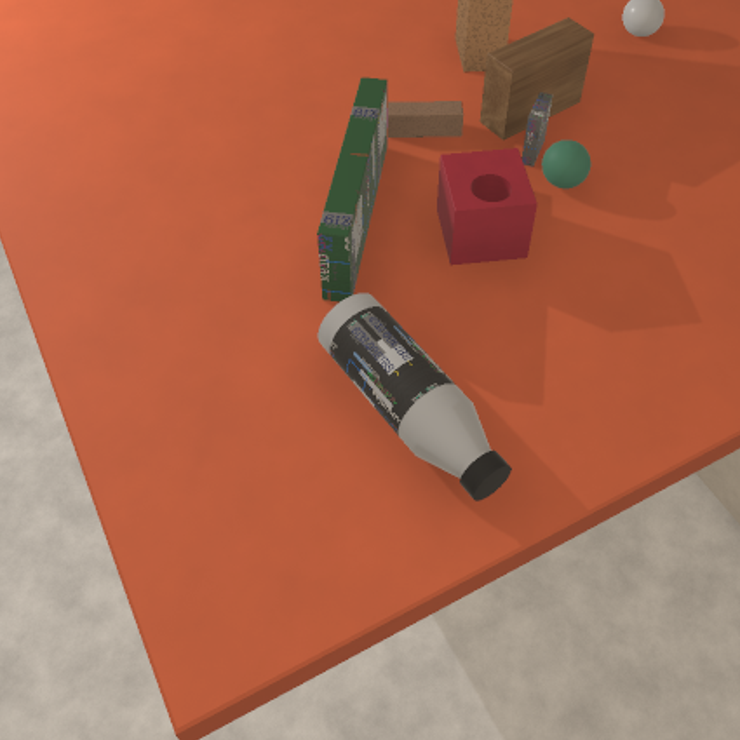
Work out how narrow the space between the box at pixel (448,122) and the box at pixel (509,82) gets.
1.8 cm
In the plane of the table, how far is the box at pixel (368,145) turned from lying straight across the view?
81 degrees
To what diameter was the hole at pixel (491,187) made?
3.1 cm
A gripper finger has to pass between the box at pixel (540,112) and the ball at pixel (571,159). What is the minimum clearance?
1.0 cm
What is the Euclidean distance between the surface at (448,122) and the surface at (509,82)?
6.6 cm
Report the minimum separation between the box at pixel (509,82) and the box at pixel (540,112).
1.2 cm
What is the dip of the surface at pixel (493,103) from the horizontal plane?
90 degrees
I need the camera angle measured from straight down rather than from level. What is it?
36 degrees
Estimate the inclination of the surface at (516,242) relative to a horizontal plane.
90 degrees
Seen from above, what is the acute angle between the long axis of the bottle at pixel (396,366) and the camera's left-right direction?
55 degrees
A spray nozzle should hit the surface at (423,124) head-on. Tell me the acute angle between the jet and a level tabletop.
1 degree
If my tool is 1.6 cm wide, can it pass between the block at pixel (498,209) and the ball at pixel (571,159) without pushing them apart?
yep
